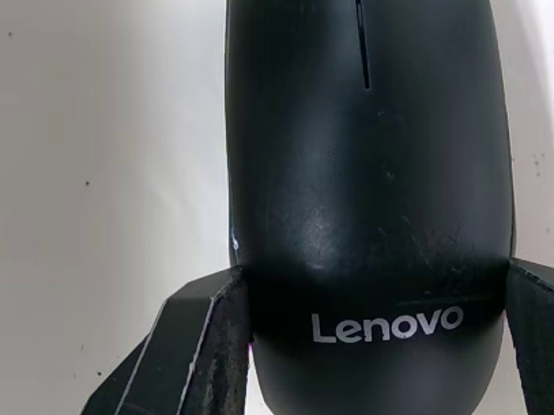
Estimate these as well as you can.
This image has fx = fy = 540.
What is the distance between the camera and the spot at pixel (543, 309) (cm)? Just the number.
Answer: 7.5
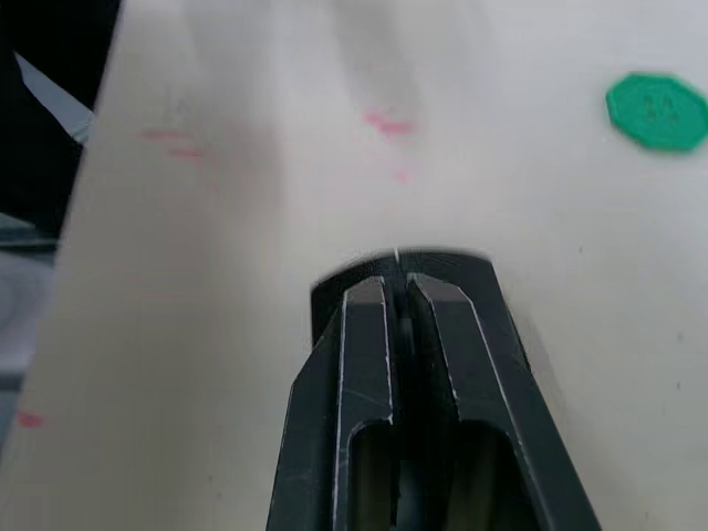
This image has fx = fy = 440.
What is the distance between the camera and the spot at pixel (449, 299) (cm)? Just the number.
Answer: 7.4
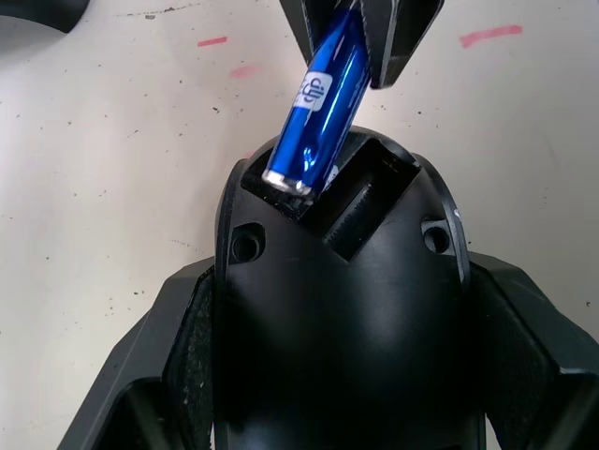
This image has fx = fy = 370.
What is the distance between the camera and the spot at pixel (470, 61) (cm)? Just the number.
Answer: 12.2
